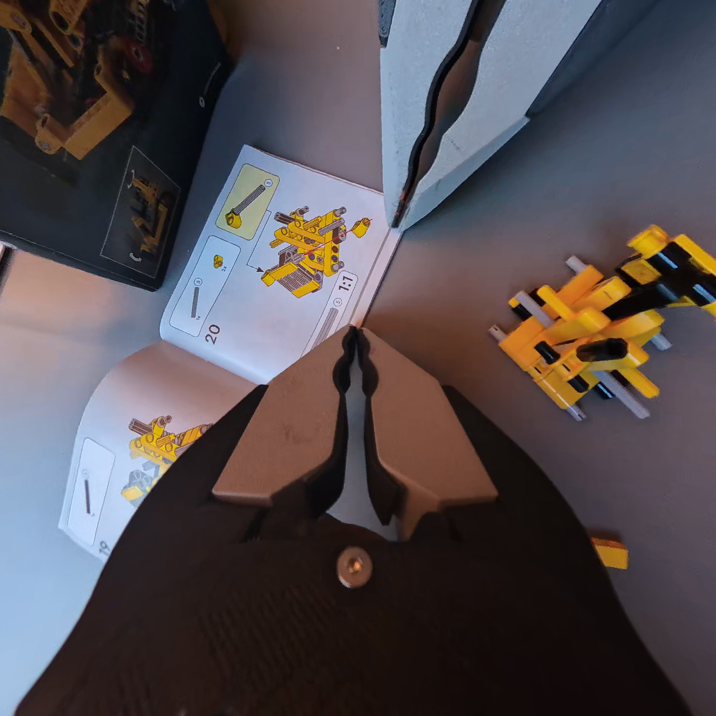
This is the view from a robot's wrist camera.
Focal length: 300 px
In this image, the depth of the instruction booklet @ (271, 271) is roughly 16.2 centimeters.
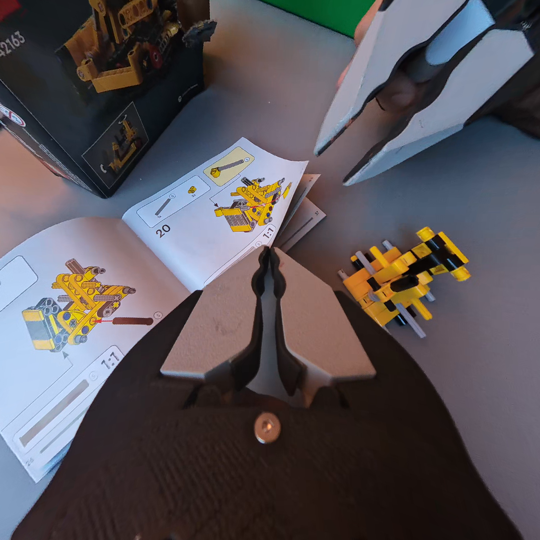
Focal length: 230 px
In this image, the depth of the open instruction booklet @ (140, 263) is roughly 14.9 centimeters.
